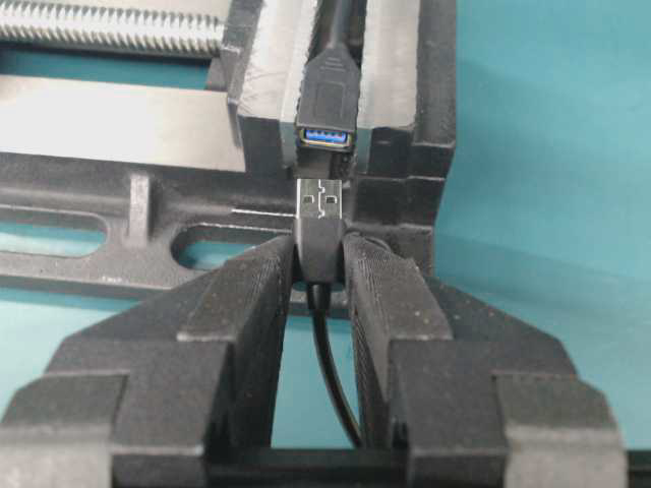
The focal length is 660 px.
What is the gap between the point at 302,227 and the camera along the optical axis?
16.7 centimetres

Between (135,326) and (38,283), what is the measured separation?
0.500 ft

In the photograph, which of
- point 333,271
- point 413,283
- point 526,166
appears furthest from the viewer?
point 526,166

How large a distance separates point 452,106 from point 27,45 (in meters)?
0.194

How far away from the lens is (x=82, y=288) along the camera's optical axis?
0.227 meters

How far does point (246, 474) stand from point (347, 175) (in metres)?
0.164

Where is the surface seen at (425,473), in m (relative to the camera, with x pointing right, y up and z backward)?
(0.011, -0.024, -0.071)

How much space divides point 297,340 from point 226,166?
65mm

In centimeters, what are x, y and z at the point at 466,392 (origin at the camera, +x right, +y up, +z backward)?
(1.7, -1.7, -7.8)

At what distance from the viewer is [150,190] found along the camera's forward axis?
23.3 centimetres

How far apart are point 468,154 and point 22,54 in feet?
0.662

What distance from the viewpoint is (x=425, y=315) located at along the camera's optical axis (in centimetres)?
9.9

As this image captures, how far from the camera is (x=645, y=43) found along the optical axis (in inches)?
13.00

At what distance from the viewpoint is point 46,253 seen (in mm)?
244

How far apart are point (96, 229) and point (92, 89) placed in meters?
0.052

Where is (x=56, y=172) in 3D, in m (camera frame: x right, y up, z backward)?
(-0.094, 0.028, -0.234)

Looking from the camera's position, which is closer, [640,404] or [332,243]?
[332,243]

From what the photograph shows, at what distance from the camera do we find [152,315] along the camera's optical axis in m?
0.097

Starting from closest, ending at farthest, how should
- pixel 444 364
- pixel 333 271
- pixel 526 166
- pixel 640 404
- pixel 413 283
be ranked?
pixel 444 364, pixel 413 283, pixel 333 271, pixel 640 404, pixel 526 166

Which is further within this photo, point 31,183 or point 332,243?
point 31,183

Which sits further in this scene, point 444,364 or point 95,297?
point 95,297

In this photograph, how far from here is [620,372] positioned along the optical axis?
22.5cm

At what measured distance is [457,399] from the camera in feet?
0.253
